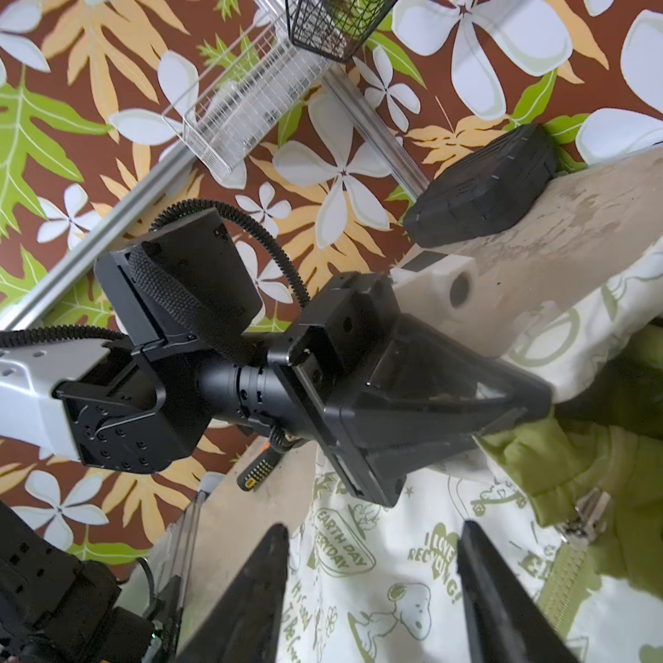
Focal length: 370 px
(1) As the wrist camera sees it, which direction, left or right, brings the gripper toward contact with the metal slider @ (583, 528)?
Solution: right
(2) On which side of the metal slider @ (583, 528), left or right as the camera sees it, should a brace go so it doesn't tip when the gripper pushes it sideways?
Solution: right
